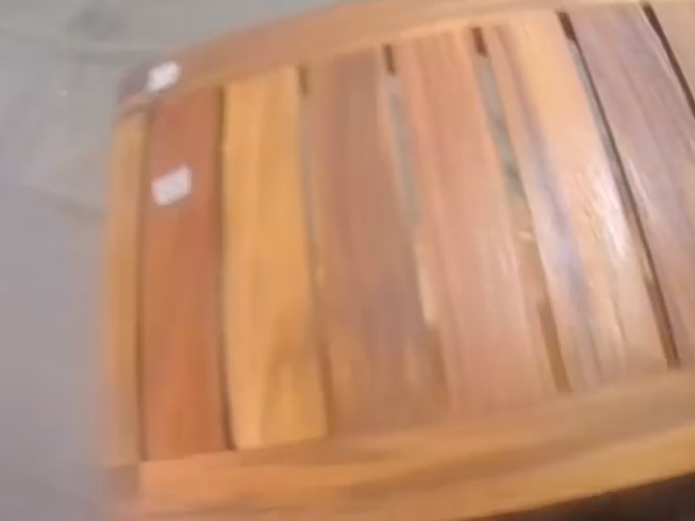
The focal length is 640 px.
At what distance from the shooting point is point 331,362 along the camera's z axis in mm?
291

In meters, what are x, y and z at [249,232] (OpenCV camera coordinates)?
(-0.051, -0.014, 0.329)

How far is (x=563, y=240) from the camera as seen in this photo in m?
0.28

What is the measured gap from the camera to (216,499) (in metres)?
0.28

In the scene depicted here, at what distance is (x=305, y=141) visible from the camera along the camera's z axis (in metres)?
0.34

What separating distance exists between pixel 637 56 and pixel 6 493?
91.4cm

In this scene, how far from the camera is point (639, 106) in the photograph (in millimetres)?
301

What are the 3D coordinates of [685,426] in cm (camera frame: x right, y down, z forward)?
(14.2, 7.1, 23.9)

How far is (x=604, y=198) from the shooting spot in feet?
0.94

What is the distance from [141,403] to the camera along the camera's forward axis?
310 mm

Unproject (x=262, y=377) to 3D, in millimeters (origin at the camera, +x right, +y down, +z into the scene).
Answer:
(-41, 55, 298)

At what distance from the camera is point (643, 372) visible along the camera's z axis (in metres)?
0.25

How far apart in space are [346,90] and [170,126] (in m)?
0.11

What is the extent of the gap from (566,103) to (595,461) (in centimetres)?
17.9

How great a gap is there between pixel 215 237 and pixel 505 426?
176mm

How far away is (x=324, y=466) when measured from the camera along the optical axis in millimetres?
274
